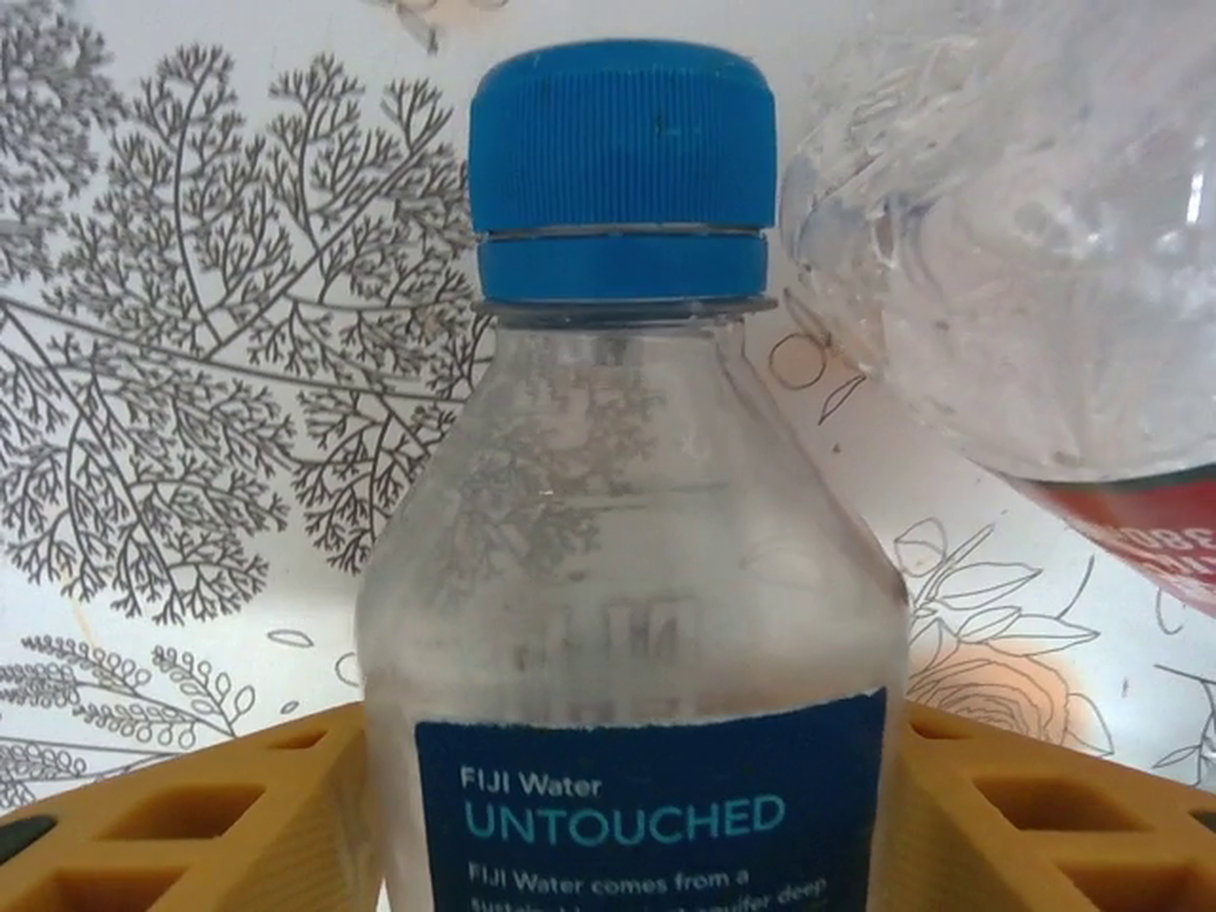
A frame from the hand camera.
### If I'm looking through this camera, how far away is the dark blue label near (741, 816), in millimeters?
About 64 mm

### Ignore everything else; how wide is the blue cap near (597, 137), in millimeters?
About 30 mm

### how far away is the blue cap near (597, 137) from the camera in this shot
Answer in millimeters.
About 66 mm

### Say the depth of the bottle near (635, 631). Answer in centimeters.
About 6.3 cm

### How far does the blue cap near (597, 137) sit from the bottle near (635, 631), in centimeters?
About 4.3 cm

